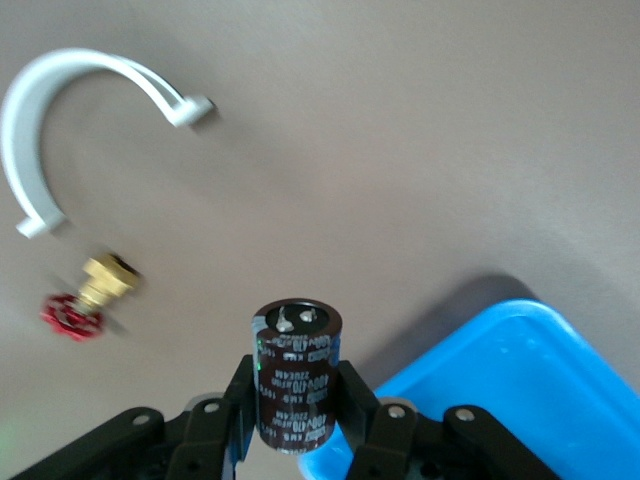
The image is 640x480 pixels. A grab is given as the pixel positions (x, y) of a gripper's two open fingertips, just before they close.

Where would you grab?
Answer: [[81, 274], [116, 310]]

